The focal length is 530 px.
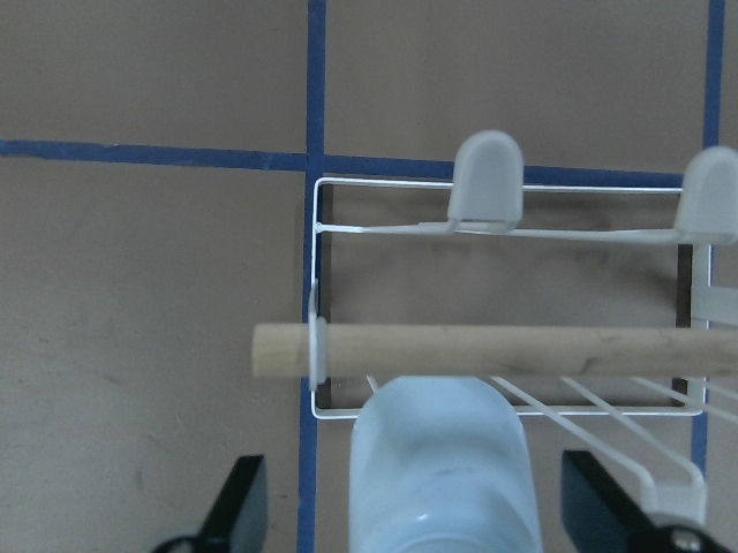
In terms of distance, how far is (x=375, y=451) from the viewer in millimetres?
193

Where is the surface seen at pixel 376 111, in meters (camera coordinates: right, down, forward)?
(0.000, -0.092, 0.302)

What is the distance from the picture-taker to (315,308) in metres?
0.30

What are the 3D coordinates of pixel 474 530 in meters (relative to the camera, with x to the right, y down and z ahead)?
(0.028, 0.074, 0.153)

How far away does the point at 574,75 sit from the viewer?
0.31 m

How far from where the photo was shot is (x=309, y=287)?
0.991 feet

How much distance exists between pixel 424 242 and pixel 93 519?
9.53 inches

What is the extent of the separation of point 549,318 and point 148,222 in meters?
0.23

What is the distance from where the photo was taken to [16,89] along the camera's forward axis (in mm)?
285

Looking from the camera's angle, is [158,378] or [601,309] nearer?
[158,378]

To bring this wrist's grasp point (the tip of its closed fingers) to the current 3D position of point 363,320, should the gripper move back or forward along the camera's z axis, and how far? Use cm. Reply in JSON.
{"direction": "forward", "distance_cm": 14.5}

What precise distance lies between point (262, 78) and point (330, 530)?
0.26 meters

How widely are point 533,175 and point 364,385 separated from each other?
0.16 m

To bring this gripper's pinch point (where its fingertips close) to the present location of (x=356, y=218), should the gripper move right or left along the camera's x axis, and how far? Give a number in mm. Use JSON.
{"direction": "left", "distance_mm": 21}

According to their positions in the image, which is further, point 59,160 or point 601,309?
point 601,309

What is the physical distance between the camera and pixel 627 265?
31.7 centimetres

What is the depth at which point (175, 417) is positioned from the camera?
0.30 m

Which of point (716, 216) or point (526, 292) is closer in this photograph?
point (716, 216)

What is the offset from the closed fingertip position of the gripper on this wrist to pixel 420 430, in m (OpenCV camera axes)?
(0.005, -0.004, 0.030)

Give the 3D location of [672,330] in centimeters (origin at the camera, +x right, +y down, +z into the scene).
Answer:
(7.9, 1.5, 14.2)

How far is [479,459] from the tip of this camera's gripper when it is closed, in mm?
30

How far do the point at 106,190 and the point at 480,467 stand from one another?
0.24 meters

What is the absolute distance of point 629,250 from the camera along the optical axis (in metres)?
0.32

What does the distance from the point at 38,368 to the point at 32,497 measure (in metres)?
0.07

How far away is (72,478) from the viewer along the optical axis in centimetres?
29.4
